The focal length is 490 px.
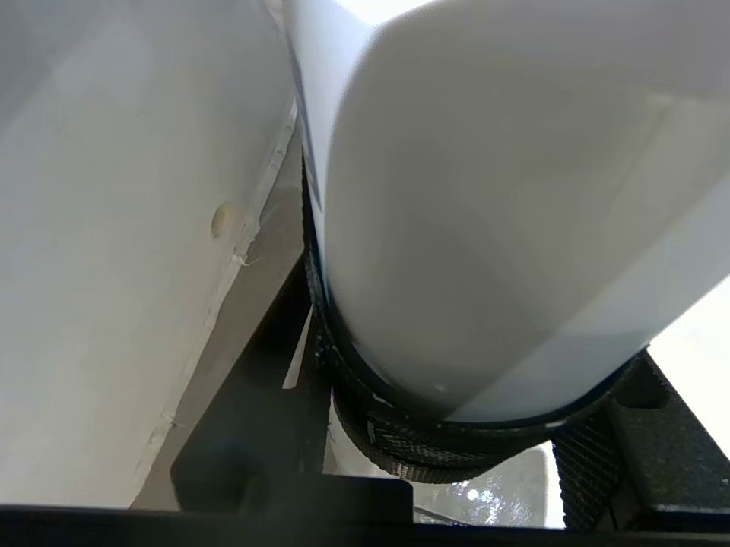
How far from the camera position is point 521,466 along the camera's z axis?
233mm

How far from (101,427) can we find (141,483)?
45mm

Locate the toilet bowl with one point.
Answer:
(55, 266)

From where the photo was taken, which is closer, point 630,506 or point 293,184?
point 630,506

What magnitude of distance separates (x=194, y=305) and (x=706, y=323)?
27.3cm

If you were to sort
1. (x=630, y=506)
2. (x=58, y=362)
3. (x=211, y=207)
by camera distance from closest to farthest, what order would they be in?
1. (x=630, y=506)
2. (x=58, y=362)
3. (x=211, y=207)

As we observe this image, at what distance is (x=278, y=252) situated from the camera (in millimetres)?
264

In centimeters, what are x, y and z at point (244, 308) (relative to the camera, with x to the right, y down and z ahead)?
(-6.1, 1.8, 25.3)

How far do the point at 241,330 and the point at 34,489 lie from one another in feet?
0.34

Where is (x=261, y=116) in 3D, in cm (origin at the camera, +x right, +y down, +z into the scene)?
(-5.3, -8.2, 25.8)

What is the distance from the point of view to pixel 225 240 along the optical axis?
0.823ft

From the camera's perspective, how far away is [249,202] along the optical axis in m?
0.27

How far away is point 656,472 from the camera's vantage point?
2.71 inches

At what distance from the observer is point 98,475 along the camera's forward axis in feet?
0.67

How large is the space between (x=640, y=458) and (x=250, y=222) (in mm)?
229

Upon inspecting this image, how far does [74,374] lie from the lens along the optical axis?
0.18 metres

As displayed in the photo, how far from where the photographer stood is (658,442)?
2.87 inches

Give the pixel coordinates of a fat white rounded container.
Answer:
[511, 228]

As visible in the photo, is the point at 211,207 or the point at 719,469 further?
the point at 211,207
